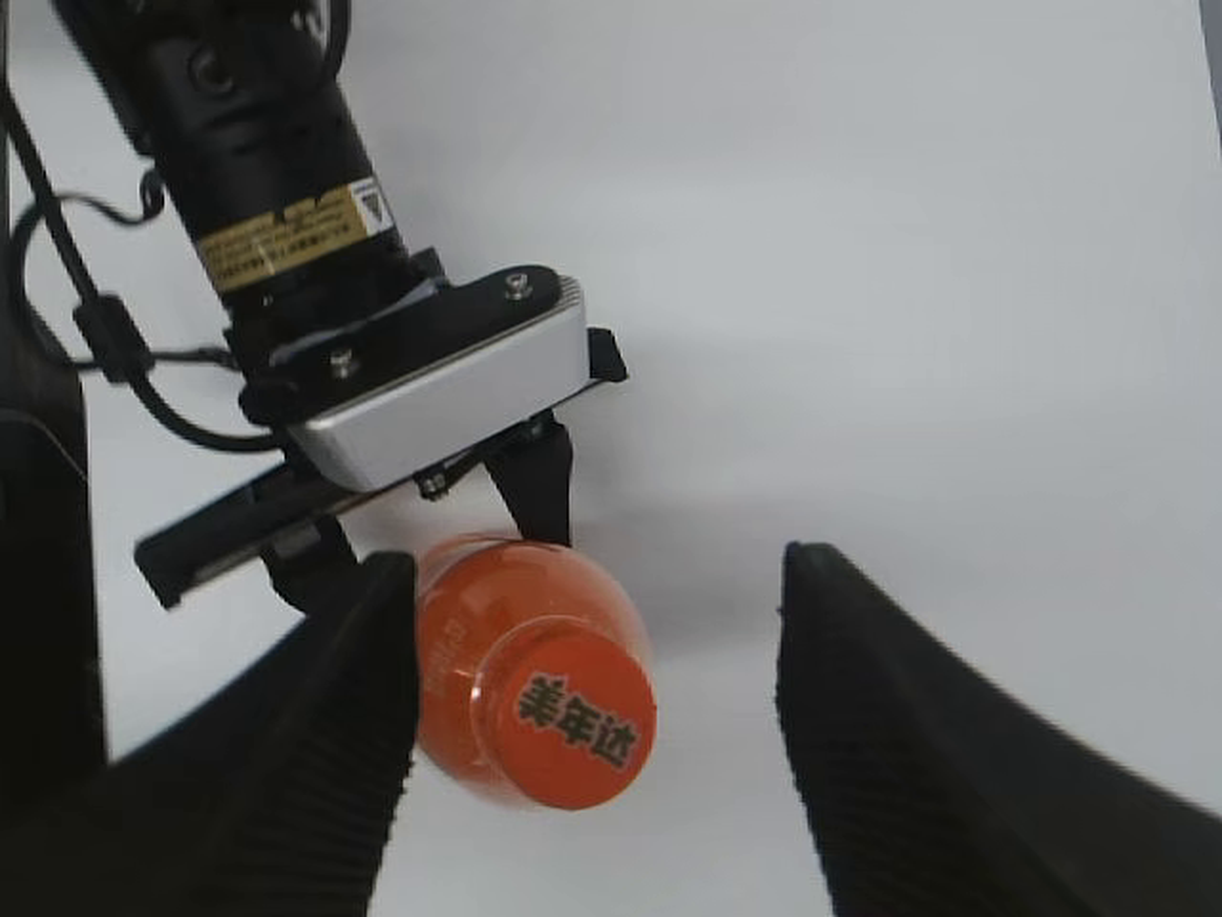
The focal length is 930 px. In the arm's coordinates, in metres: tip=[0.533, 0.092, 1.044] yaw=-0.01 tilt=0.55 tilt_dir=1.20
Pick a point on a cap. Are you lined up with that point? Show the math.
Cap: at (577, 713)
Going straight down, the gripper lands at: (514, 569)
Gap right in the picture ≈ 0.004 m
Gap up in the picture ≈ -0.021 m
Picture right, in the arm's axes = (cos(yaw), sin(yaw)) = (cos(-0.01), sin(-0.01)) = (1.000, -0.010)
Picture up, in the arm's axes = (-sin(yaw), cos(yaw)) = (0.010, 1.000)
Move = gap right · picture right + gap up · picture up = 0.004 · (1.000, -0.010) + (-0.021) · (0.010, 1.000) = (0.004, -0.021) m
Target = tip + move = (0.533, 0.092) + (0.004, -0.021) = (0.537, 0.071) m
Distance to move = √(0.004² + (-0.021)²) = 0.021 m
Lined up (within 0.02 m)? 0.021 ≥ 0.02, so no
